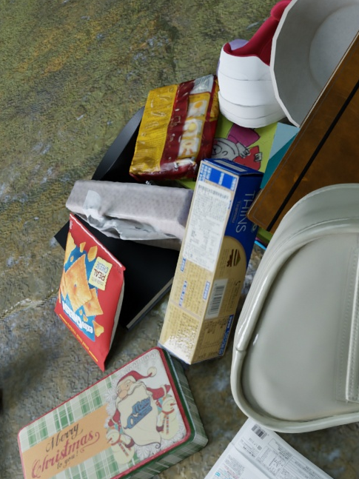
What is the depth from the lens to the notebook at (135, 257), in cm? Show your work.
Edges: (67, 220), (140, 317)
Physical size across the view ≈ 15.4 cm
Size in the image = √((140 − 67)² + (317 − 220)²) = 121 px
Focal length ≈ 680 px
Distance from the camera = focal length × physical size ÷ size in the image = 680 × 15.4 ÷ 121 = 86.5 cm
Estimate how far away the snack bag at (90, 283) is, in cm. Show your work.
Edges: (71, 214), (104, 369)
Physical size across the view ≈ 18.9 cm
Size in the image = √((104 − 71)² + (369 − 214)²) = 158 px
Distance from the camera = focal length × physical size ÷ size in the image = 680 × 18.9 ÷ 158 = 81.3 cm
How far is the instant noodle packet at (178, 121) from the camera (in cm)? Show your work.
Edges: (189, 80), (165, 179)
Physical size across the view ≈ 11.7 cm
Size in the image = √((189 − 165)² + (179 − 80)²) = 102 px
Distance from the camera = focal length × physical size ÷ size in the image = 680 × 11.7 ÷ 102 = 78.0 cm
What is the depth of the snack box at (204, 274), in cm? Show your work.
Edges: (235, 162), (188, 363)
Physical size across the view ≈ 21.2 cm
Size in the image = √((235 − 188)² + (363 − 162)²) = 206 px
Distance from the camera = focal length × physical size ÷ size in the image = 680 × 21.2 ÷ 206 = 70.0 cm
